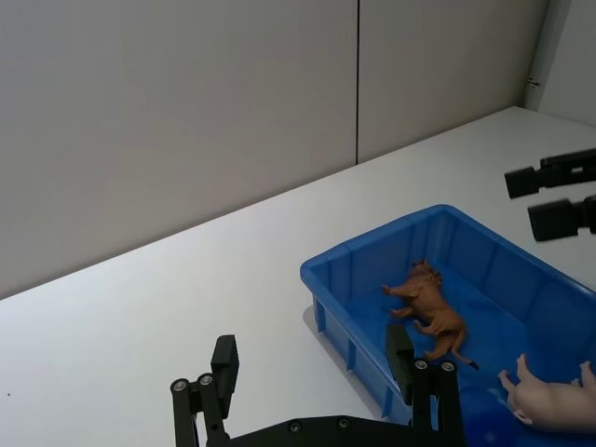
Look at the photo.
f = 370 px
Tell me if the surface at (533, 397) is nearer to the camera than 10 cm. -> No.
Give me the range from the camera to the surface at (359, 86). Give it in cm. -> About 54.7 cm.
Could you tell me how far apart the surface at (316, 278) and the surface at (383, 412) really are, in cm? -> About 11.3 cm, straight-line.
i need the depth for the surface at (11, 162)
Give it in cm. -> 36.1 cm, roughly.
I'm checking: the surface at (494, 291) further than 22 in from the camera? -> No.
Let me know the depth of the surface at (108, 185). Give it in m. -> About 0.423 m from the camera.
